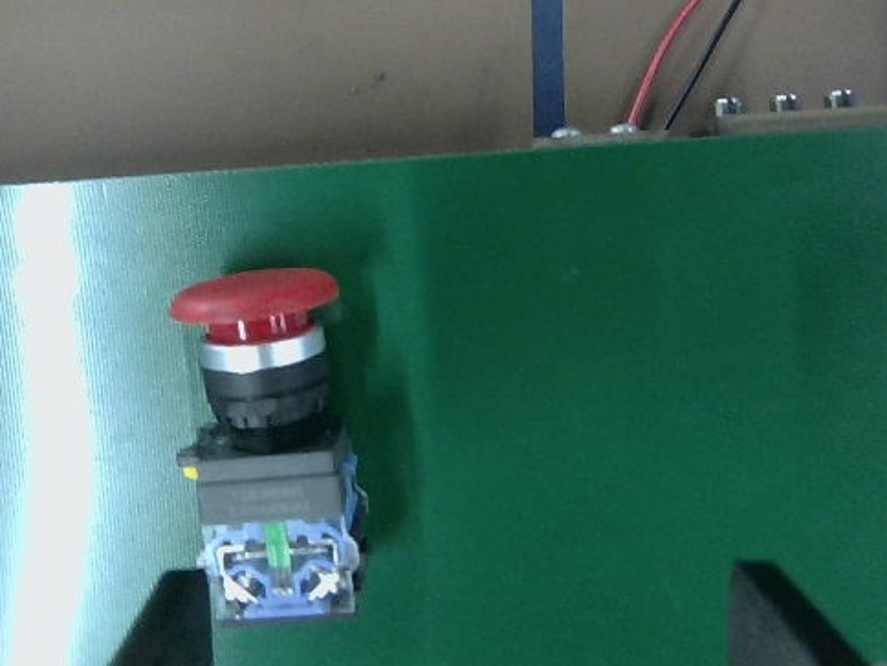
To be level with the red-capped button, the gripper must still advance 4.5cm.
The gripper's vertical error to the red-capped button, expressed in its own frame, is 4.6cm up.
